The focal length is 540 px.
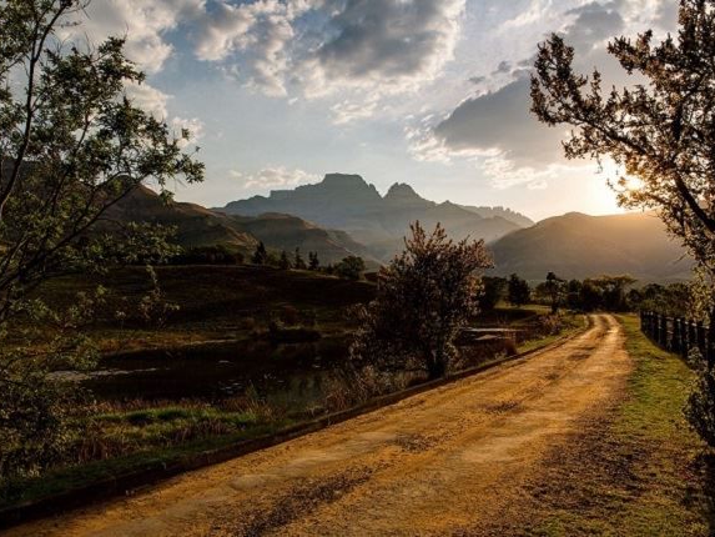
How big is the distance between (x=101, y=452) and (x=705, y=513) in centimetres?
1249

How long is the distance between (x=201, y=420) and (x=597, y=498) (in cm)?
1346

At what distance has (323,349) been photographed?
175 ft

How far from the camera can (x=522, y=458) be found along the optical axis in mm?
10228

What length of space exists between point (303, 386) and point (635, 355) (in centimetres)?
1779

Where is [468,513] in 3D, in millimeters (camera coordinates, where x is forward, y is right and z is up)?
(7661, 1574, -3476)

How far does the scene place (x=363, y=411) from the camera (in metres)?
15.4

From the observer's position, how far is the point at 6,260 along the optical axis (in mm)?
9724

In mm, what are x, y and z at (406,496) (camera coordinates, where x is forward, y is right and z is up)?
(8398, 757, -3544)

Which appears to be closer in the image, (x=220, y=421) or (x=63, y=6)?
(x=63, y=6)

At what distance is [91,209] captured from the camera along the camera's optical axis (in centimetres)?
1052

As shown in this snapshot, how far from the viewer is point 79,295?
11.1 m

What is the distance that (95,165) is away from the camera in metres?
10.4

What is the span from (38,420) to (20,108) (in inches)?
224

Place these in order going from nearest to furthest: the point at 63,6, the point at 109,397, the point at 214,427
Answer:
the point at 63,6
the point at 214,427
the point at 109,397

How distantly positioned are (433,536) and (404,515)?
0.76 meters

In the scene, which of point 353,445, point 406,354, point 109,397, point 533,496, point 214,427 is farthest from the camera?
point 109,397

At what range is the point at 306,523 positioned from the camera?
24.2ft

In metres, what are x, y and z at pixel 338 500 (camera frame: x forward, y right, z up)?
(8.25, -0.29, -3.54)

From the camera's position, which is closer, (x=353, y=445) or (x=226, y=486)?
(x=226, y=486)

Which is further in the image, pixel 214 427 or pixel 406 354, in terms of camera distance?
pixel 406 354

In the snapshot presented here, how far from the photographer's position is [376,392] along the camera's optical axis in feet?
67.3

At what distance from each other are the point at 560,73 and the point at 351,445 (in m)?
9.41
